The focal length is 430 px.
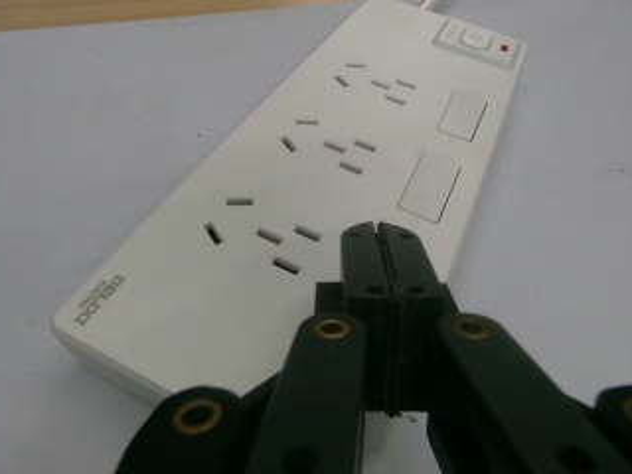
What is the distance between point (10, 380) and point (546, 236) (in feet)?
0.599

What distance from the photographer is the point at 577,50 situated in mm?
253

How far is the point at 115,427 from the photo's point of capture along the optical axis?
4.44 inches

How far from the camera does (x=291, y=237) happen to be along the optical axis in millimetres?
124

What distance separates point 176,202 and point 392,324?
3.21 inches

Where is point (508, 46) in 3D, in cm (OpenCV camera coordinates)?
(9.1, -9.0, 19.7)

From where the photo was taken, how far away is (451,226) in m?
0.131

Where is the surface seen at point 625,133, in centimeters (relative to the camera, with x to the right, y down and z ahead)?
(15.4, -5.2, 20.6)

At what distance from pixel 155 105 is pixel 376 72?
9.8cm

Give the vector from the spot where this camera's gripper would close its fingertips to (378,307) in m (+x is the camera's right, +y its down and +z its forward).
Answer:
(-0.004, 0.006, -0.037)

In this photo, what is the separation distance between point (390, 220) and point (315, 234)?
2.4 centimetres

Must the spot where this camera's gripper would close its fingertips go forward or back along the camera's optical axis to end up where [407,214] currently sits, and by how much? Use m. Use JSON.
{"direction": "forward", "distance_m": 0.021}

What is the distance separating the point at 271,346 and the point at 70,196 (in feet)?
0.341

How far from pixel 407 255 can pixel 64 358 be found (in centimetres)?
10.1

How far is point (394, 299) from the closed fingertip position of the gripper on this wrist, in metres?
0.037

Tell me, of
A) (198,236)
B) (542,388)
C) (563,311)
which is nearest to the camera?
(542,388)

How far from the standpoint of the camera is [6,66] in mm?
199

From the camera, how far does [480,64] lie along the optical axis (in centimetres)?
18.9

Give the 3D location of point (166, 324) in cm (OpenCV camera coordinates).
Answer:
(-3.6, 2.2, 10.6)

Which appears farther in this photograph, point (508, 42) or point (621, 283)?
point (508, 42)

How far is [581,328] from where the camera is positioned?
140 mm

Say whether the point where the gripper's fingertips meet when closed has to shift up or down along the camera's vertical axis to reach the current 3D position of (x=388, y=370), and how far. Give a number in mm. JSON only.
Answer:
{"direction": "down", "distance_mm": 17}

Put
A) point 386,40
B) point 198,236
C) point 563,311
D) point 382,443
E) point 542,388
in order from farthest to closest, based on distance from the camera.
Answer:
point 386,40 > point 563,311 > point 198,236 > point 382,443 > point 542,388

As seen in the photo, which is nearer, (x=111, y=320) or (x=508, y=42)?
(x=111, y=320)

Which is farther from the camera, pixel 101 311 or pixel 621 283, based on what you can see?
pixel 621 283

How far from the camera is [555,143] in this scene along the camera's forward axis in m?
0.198

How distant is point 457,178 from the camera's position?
0.144 m
